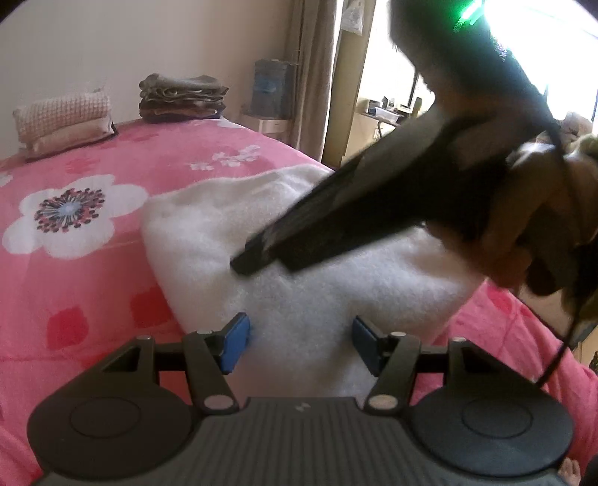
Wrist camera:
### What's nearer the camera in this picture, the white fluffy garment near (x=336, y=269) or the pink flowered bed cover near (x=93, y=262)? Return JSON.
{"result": "white fluffy garment"}

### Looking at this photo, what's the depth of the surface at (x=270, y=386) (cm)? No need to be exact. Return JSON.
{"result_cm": 13}

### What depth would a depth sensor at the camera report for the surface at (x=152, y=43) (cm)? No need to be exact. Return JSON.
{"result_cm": 108}

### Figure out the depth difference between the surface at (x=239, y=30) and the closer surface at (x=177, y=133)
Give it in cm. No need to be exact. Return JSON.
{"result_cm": 73}

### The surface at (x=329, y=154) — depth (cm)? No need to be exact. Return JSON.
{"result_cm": 205}

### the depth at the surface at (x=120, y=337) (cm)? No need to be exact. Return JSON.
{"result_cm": 18}

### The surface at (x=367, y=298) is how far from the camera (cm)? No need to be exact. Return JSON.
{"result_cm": 16}

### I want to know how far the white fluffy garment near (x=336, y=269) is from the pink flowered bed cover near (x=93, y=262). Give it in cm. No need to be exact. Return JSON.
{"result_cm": 25}

